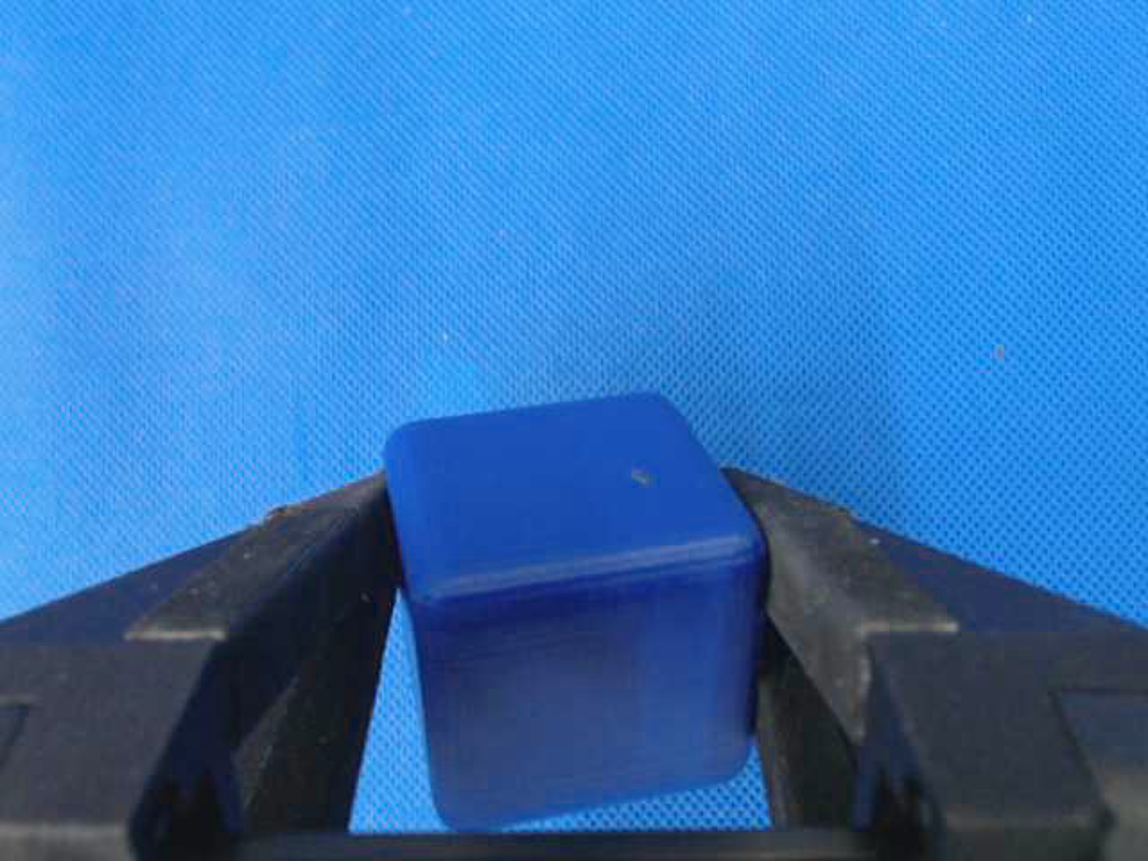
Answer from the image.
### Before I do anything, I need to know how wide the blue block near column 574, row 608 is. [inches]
1.4 inches

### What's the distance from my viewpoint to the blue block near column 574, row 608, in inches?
4.6 inches

